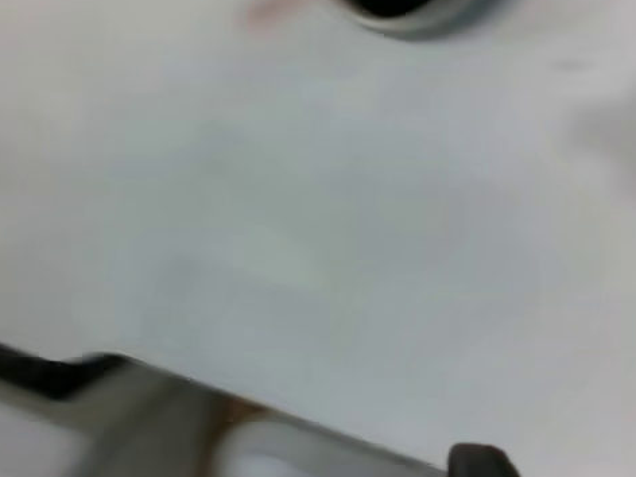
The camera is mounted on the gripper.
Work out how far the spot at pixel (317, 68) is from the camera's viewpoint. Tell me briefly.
Somewhere near 475 mm.
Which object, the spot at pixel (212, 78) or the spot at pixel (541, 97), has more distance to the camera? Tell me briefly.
The spot at pixel (212, 78) is the more distant one.
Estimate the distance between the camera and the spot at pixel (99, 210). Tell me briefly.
It's about 552 mm away.
